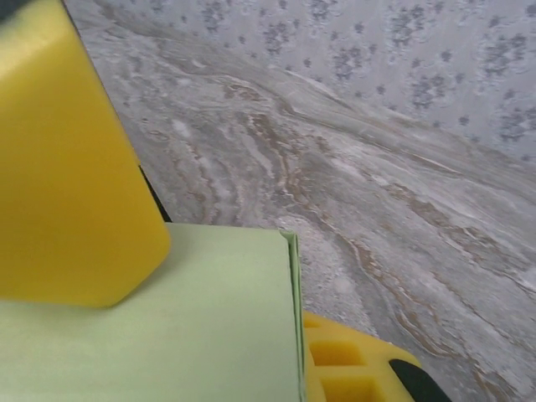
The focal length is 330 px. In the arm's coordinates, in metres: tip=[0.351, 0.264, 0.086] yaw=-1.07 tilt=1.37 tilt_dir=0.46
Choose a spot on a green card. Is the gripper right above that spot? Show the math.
Green card: at (209, 331)
Spot straight below the gripper: (272, 325)
Offset right in the image ≈ -0.018 m
Offset up in the image ≈ -0.026 m
Image right, in the arm's axes = (cos(yaw), sin(yaw)) = (cos(-1.07), sin(-1.07)) = (0.480, -0.877)
Image up, in the arm's axes = (-sin(yaw), cos(yaw)) = (0.877, 0.480)
Move = offset right · image right + offset up · image up = -0.018 · (0.480, -0.877) + (-0.026) · (0.877, 0.480) = (-0.031, 0.003) m
Target = tip + move = (0.351, 0.264) + (-0.031, 0.003) = (0.320, 0.267) m
Length of the move = √((-0.031)² + 0.003²) = 0.031 m
Lined up (within 0.02 m)? 0.031 ≥ 0.02, so no
